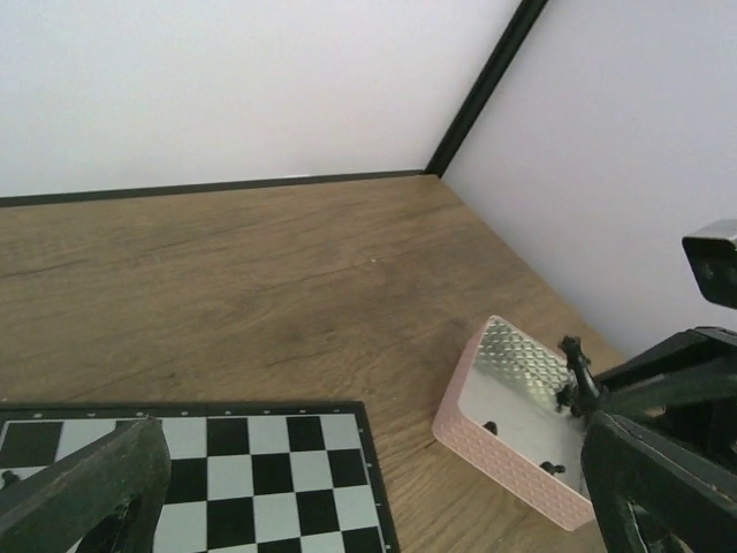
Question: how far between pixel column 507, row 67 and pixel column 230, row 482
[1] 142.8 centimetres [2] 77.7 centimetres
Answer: 2

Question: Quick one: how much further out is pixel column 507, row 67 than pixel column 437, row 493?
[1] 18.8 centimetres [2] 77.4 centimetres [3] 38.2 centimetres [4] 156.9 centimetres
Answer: 3

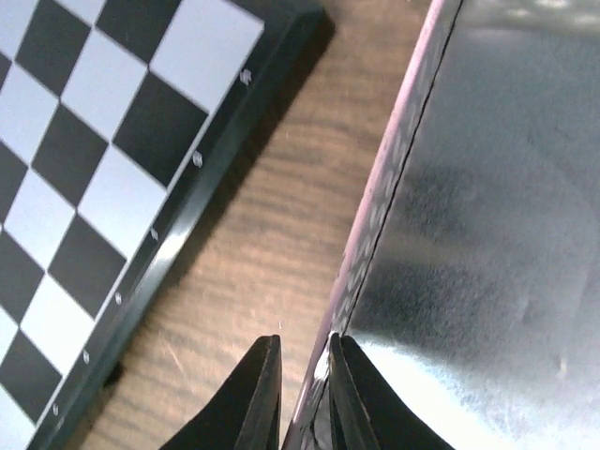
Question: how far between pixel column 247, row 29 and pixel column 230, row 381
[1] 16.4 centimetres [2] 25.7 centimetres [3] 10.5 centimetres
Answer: 3

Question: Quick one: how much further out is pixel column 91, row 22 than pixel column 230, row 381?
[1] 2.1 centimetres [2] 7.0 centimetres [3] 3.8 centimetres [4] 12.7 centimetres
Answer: 2

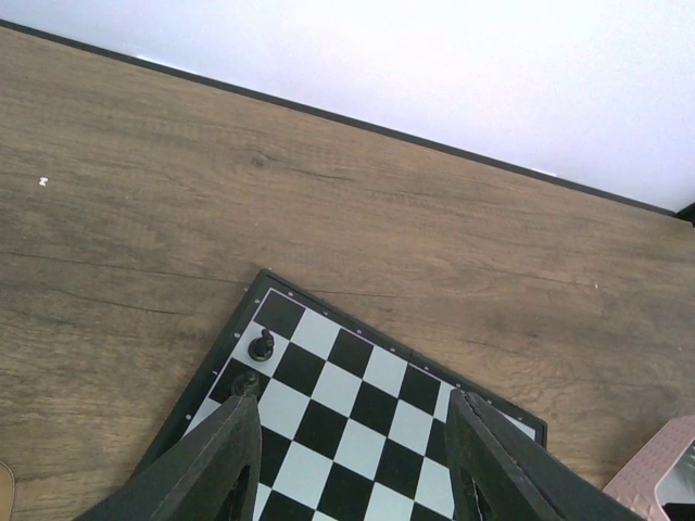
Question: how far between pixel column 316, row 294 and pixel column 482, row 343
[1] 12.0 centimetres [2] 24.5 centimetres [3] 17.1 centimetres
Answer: 3

